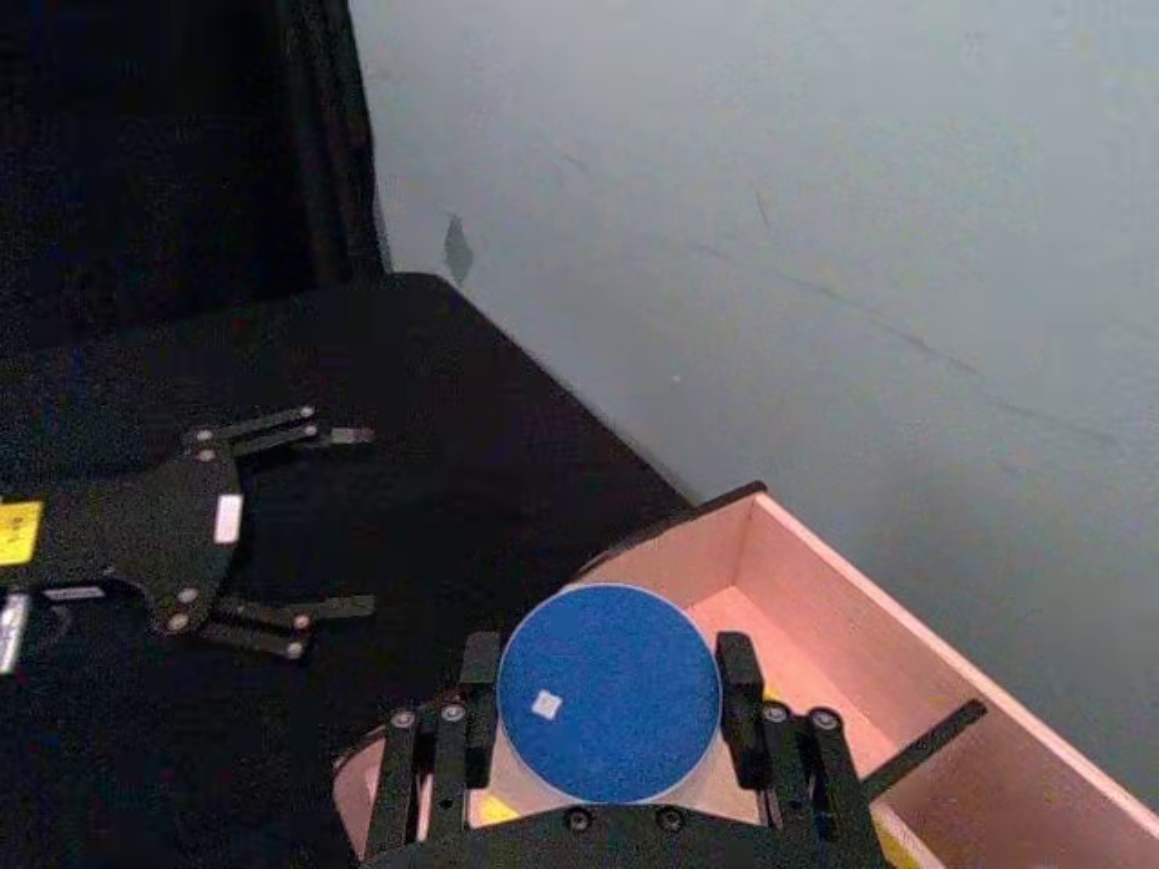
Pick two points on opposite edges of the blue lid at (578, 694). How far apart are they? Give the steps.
True span ≈ 4.7 cm
Edges: (497, 694), (719, 694)
Span in the image = 719 − 497 = 222 px
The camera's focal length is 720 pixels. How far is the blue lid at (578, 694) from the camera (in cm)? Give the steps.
Depth = focal length × true span / span in the image = 720 × 4.7 / 222 = 15.2 cm
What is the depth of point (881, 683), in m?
0.257
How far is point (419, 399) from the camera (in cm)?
58.9
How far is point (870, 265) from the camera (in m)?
0.316
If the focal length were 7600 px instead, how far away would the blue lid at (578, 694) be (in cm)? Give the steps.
Depth = focal length × true span / span in the image = 7600 × 4.7 / 222 = 160.9 cm
